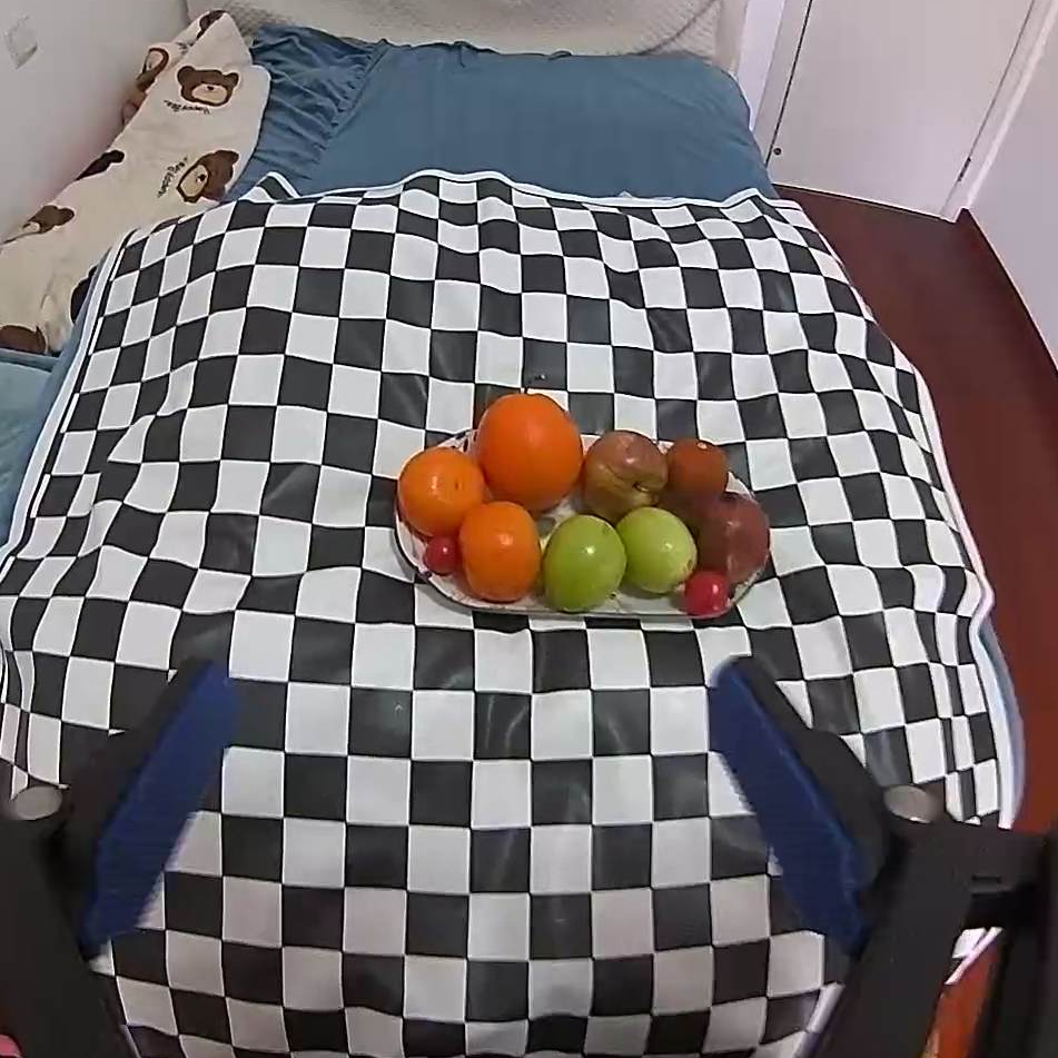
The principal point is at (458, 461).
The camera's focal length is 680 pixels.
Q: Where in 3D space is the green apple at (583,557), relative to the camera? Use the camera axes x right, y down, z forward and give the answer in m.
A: [0.073, 0.056, 0.427]
